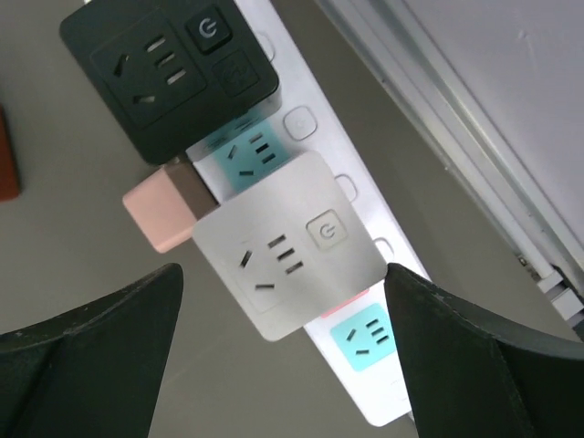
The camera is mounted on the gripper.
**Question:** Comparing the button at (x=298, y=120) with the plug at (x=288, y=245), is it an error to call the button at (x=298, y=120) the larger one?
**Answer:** Yes.

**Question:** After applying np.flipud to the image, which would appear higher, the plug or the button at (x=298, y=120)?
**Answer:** The plug.

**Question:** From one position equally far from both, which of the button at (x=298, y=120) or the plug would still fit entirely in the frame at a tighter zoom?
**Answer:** The button.

